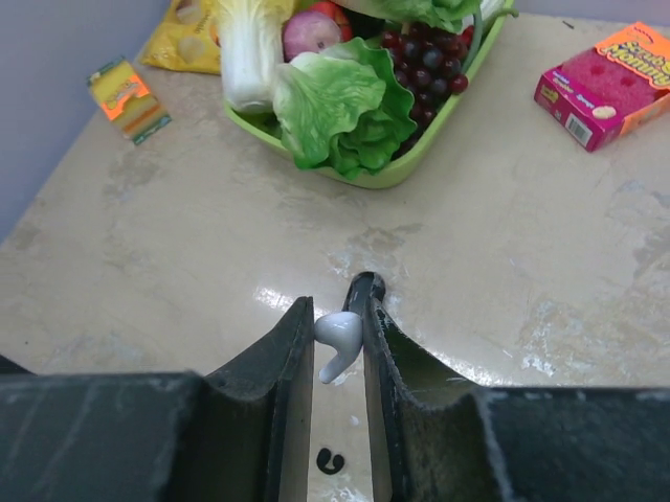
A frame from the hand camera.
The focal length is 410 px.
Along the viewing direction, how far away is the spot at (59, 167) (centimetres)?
64.4 centimetres
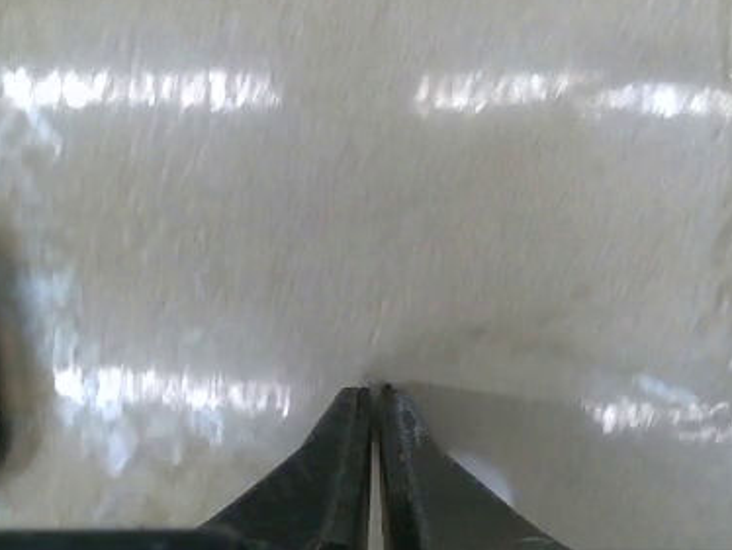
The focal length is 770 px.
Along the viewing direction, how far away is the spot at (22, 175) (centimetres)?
15.8 centimetres
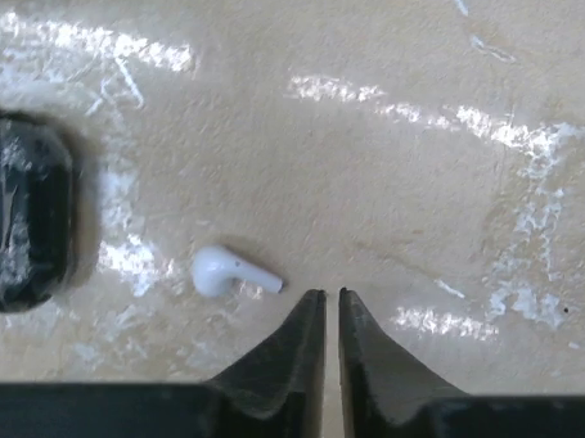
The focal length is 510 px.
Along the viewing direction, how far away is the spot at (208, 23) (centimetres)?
17.3 centimetres
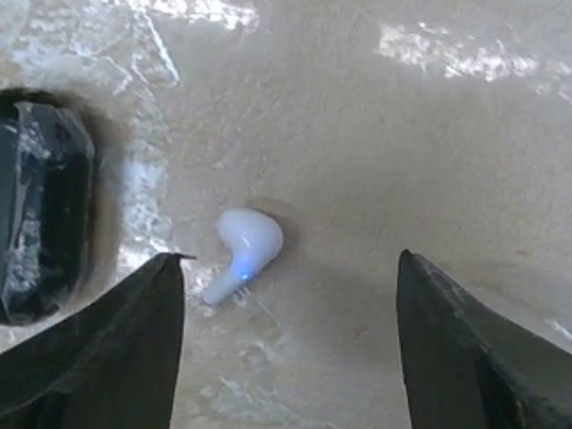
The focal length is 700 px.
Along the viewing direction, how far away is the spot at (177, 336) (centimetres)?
14.2 centimetres
